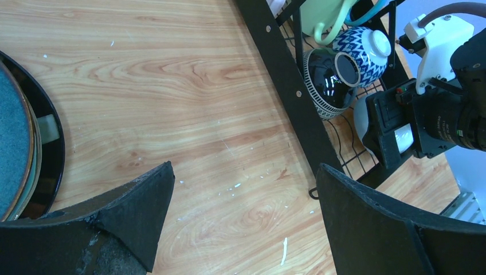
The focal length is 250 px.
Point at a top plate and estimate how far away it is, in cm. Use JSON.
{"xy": [15, 122], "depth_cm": 17.5}
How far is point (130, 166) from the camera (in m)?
0.26
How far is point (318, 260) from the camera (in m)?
0.34
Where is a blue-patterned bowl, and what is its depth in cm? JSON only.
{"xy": [360, 41], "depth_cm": 41.9}
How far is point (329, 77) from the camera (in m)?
0.33
